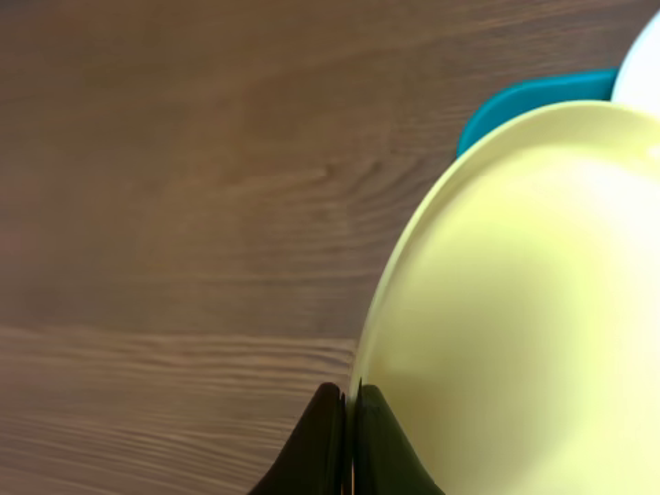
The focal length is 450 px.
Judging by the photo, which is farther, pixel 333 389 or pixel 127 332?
pixel 127 332

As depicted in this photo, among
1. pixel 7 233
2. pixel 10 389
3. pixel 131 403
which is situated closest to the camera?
pixel 131 403

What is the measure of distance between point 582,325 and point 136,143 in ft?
1.237

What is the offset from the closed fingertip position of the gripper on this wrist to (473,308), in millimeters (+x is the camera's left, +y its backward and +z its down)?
(-38, -31, -16)

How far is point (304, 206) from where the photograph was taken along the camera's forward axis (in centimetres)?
31.9

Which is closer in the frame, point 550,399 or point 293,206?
point 550,399

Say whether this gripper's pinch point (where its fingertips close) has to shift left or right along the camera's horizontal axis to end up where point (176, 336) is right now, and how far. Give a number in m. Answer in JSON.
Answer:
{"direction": "left", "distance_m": 0.115}

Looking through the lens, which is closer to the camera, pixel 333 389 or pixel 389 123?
pixel 333 389

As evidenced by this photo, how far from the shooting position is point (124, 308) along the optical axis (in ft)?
1.168

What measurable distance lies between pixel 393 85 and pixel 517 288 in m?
0.226

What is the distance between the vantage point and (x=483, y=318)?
0.127 meters

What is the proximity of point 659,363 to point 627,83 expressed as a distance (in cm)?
16.1

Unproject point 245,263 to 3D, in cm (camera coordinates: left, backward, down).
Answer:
(6.1, -32.6, 1.1)

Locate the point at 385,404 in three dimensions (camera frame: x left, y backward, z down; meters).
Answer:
(-0.010, -0.082, 0.029)

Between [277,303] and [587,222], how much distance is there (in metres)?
0.213

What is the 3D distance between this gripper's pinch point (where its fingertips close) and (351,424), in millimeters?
10

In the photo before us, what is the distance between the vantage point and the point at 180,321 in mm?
334

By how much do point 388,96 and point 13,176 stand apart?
1.242 ft

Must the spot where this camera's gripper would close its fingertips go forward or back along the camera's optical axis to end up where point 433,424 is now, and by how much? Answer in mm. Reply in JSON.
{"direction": "forward", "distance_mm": 27}

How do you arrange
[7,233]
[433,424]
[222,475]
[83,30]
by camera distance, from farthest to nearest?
[83,30], [7,233], [222,475], [433,424]

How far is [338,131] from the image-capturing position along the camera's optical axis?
325 millimetres

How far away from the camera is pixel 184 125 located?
381mm

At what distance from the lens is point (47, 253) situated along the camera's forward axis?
1.323 feet

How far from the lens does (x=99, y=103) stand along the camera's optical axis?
42.7cm

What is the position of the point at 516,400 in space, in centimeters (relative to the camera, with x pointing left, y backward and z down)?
(-5.6, -13.1, 4.6)

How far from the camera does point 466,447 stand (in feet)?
0.411

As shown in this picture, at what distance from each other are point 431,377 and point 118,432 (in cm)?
29.3
